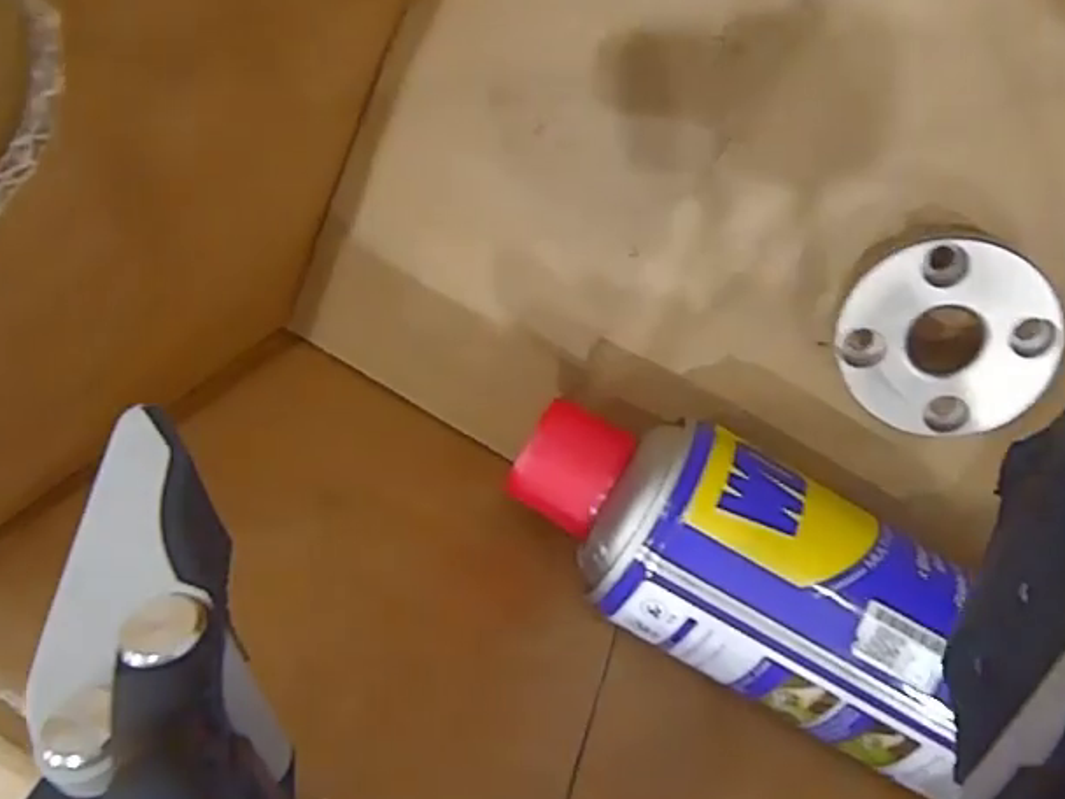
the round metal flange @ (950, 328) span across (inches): 2.5
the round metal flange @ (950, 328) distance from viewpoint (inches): 9.3
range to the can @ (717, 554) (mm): 226
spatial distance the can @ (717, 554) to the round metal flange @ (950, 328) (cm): 9.3
